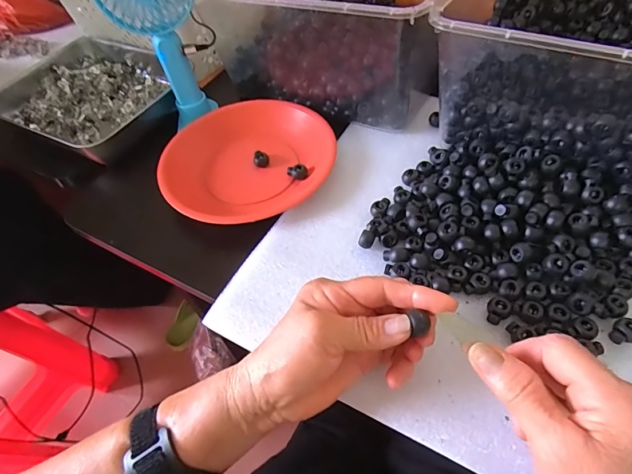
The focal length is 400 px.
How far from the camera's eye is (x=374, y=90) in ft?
1.52

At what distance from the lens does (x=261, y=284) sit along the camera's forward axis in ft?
1.18

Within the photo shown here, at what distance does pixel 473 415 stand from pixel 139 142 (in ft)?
1.56

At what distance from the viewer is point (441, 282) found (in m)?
0.33

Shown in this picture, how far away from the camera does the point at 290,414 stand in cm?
27.0

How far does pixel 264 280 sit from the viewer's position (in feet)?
1.18

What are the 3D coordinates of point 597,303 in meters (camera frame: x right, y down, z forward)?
(0.207, 0.049, 0.294)

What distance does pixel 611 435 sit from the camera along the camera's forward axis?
183mm

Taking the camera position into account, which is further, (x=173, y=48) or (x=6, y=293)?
(x=6, y=293)

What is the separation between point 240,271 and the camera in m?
0.37

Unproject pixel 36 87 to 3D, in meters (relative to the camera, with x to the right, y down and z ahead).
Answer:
(-0.413, -0.221, 0.592)

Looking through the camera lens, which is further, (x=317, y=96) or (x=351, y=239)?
(x=317, y=96)

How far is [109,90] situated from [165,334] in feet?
2.49

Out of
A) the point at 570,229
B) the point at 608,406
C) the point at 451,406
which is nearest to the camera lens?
the point at 608,406

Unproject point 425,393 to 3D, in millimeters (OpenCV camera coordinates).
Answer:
(79, 113, 290)

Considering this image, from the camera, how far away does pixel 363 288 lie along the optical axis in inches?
10.85

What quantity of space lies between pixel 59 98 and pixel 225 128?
277 millimetres

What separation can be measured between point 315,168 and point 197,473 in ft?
0.99

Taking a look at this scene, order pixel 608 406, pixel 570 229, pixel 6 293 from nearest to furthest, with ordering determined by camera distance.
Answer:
pixel 608 406 → pixel 570 229 → pixel 6 293

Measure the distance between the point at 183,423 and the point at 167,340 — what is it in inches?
37.28

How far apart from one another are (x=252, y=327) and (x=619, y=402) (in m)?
0.25

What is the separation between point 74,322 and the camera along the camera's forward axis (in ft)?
4.10

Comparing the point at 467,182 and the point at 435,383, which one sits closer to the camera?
the point at 435,383
